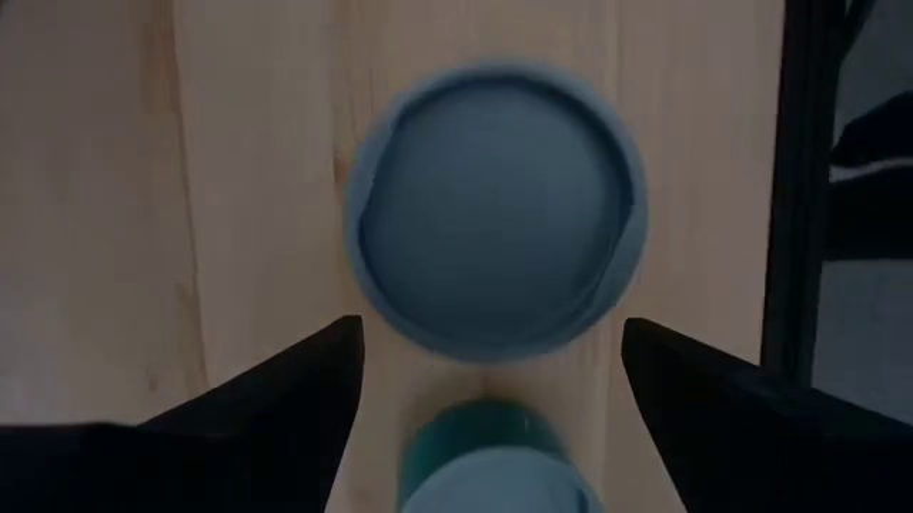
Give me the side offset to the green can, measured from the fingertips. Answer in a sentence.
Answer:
To be in line with the green can, the fingertips should slide 0.2 cm left.
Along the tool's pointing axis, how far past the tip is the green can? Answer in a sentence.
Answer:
The axial distance from the jaws to the green can is 0.7 cm.
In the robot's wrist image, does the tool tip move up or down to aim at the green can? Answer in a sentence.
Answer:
Per the wrist feed, pointing the jaws at the green can needs a move down.
